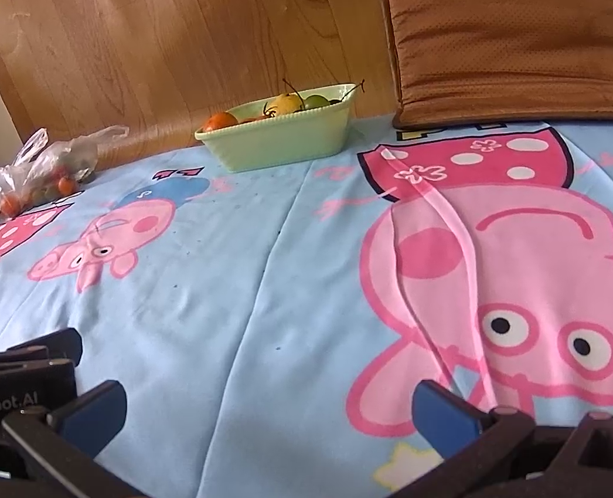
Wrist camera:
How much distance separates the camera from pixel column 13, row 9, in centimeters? 57.4 cm, roughly.
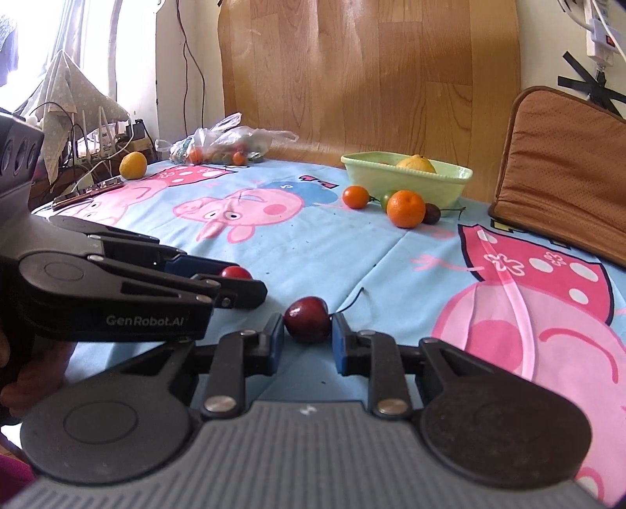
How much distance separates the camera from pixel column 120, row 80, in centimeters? 81.2 cm, roughly.
